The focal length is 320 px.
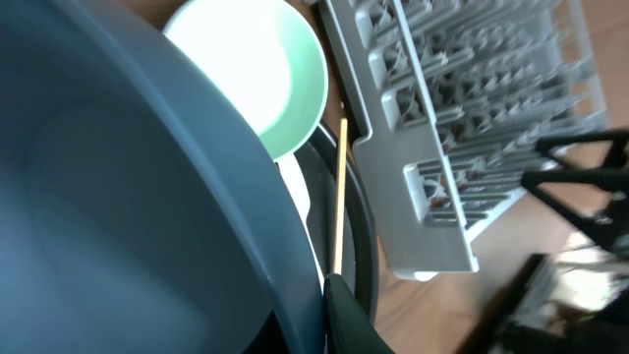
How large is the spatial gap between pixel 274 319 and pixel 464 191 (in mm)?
354

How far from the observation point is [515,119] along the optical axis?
0.434 m

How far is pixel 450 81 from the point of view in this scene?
430mm

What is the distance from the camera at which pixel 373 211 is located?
0.352 m

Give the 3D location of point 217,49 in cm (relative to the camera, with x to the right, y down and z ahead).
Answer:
(-7.3, -9.4, 23.4)

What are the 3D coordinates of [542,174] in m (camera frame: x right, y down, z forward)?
(0.186, -0.003, 0.262)

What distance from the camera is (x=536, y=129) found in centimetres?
42.1

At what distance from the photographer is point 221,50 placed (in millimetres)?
237

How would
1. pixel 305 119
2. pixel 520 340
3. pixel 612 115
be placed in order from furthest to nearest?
1. pixel 612 115
2. pixel 520 340
3. pixel 305 119

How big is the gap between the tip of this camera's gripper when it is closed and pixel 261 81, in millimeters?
205

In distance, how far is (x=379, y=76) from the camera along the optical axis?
0.965ft

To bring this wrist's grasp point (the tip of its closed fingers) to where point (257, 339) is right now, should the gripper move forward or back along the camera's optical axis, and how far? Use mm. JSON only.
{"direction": "back", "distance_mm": 34}

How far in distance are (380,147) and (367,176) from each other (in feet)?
0.131

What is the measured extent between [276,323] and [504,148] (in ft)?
1.381

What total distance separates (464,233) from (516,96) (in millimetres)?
270

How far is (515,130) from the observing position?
42.3 centimetres

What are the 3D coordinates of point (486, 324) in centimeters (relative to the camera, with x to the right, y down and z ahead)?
(24.9, 21.5, 46.5)

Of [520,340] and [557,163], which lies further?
[520,340]

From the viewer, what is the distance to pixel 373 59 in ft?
0.954

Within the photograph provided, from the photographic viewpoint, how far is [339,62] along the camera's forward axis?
1.052ft

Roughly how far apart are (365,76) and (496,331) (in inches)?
16.14

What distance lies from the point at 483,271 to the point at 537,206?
229mm

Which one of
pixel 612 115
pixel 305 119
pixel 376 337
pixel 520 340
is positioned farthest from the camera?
pixel 612 115

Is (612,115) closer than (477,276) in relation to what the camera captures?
No

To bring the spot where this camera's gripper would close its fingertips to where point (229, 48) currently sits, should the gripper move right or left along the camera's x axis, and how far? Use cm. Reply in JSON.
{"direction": "left", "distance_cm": 6.5}

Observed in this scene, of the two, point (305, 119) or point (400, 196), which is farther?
point (400, 196)

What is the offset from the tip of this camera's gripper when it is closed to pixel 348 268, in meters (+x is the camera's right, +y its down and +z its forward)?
(0.033, 0.058, 0.226)
